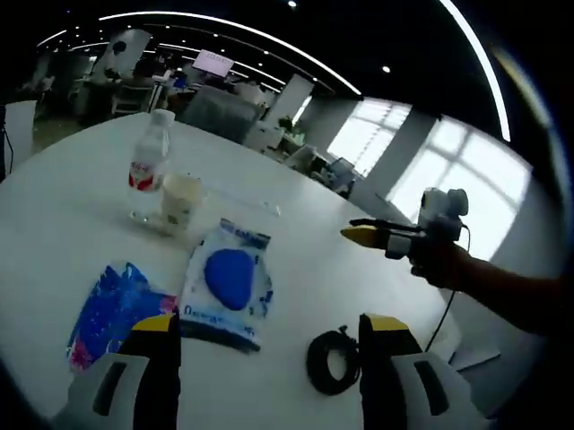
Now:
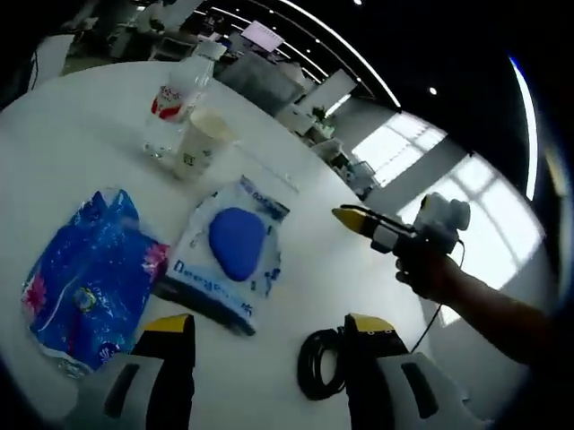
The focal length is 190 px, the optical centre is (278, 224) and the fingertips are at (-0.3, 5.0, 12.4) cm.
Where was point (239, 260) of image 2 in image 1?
[234, 292]
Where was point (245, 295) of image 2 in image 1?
[246, 320]
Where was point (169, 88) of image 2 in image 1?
[139, 163]
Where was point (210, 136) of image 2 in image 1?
[185, 199]
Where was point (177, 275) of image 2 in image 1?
[188, 317]
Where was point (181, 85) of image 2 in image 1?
[148, 159]
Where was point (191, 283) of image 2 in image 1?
[200, 320]
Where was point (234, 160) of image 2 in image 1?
[212, 203]
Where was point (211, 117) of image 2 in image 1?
[181, 180]
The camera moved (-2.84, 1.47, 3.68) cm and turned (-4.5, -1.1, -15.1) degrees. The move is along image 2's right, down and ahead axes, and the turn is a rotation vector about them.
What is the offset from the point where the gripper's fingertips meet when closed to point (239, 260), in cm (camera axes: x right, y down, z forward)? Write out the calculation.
Match in image 1: (234, 292)
Lens distortion: too large to triangulate
Estimated depth ≈ 20.1 cm
Right of the camera ≈ -4.3 cm
Down from the camera ≈ 3.9 cm
From the fingertips = (right, down, depth) - fingertips = (-4.3, 3.9, 20.1) - (-0.3, 5.0, 12.4) = (-4.0, -1.1, 7.7) cm
Between the fingers? no
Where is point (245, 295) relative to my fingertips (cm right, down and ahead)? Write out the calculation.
Match in image 1: (246, 320)
Lens distortion: too large to triangulate
Estimated depth ≈ 19.1 cm
Right of the camera ≈ -3.5 cm
Down from the camera ≈ 7.6 cm
From the fingertips = (right, down, depth) - fingertips = (-3.5, 7.6, 19.1) - (-0.3, 5.0, 12.4) = (-3.2, 2.6, 6.7) cm
Between the fingers? no
